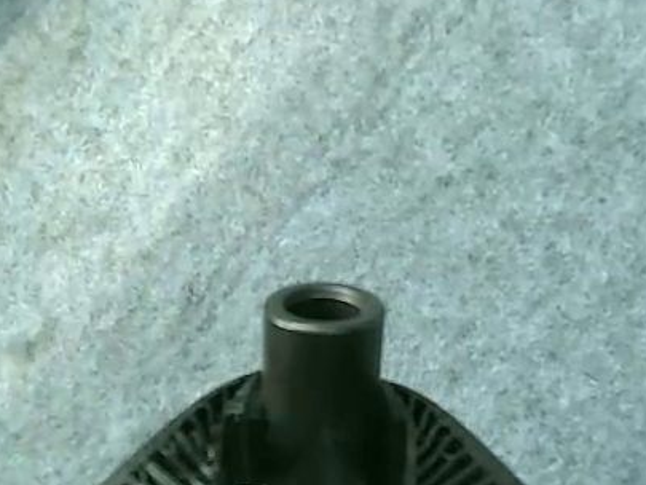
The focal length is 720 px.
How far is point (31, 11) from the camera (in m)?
0.240
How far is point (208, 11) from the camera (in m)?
0.216
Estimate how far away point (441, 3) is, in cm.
19.1
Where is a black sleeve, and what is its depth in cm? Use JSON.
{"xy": [324, 340], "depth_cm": 10.5}
